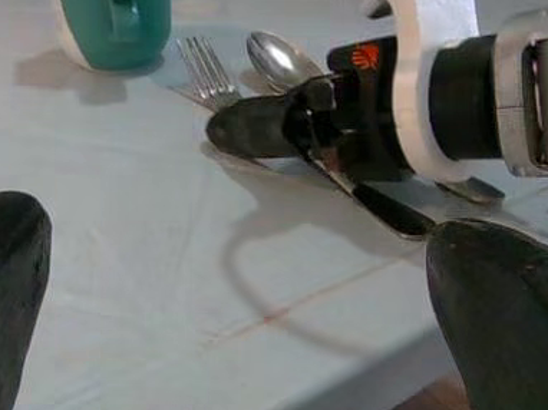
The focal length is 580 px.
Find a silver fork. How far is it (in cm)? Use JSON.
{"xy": [215, 91], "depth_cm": 35.4}
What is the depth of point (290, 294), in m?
0.210
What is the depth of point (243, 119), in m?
0.279
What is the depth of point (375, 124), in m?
0.236
